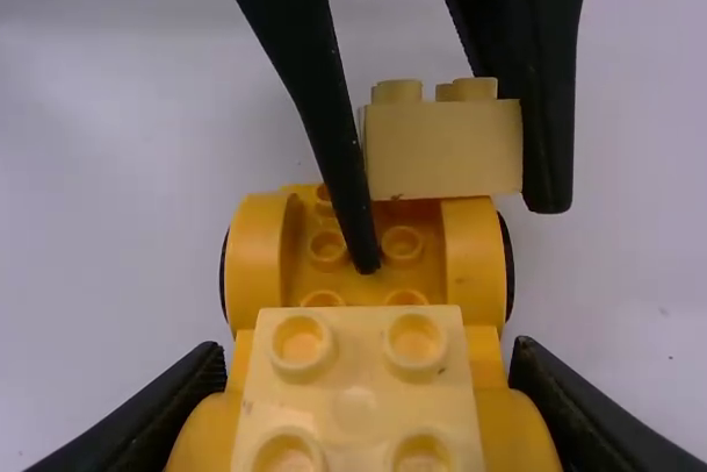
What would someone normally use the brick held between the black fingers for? Building toy models
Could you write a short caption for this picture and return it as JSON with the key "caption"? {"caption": "Black gripper fingers hold a pale yellow toy brick above a yellow toy vehicle with black wheels."}
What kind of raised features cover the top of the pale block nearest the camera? Round, hollow studs
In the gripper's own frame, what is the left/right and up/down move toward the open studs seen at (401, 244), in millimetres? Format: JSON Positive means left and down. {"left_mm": -8, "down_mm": -21}
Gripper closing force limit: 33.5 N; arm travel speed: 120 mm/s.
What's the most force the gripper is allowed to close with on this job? The gripper's closing force is limited to 33.5 N.
